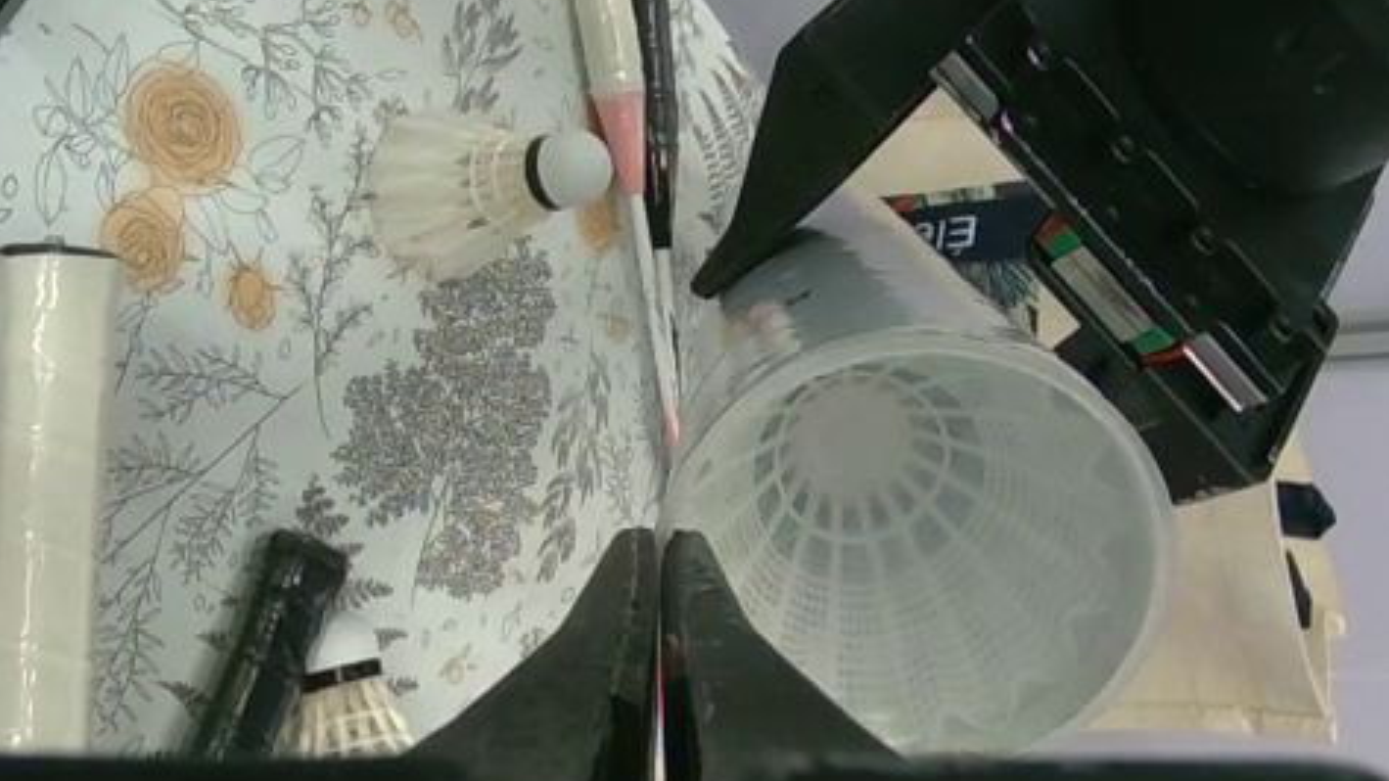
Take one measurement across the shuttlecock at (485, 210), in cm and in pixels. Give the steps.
Real size ≈ 5.5 cm
Endpoints: (477, 269), (498, 123)
Apparent size = √((498 - 477)² + (269 - 123)²) = 148 px
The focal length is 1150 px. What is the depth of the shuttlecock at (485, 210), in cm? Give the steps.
Depth = focal length · real size / apparent size = 1150 · 5.5 / 148 = 42.7 cm
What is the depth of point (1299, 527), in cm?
63.8
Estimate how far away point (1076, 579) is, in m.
0.165
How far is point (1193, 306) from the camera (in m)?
0.190
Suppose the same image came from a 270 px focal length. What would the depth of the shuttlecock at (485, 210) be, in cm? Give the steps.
Depth = focal length · real size / apparent size = 270 · 5.5 / 148 = 10.0 cm
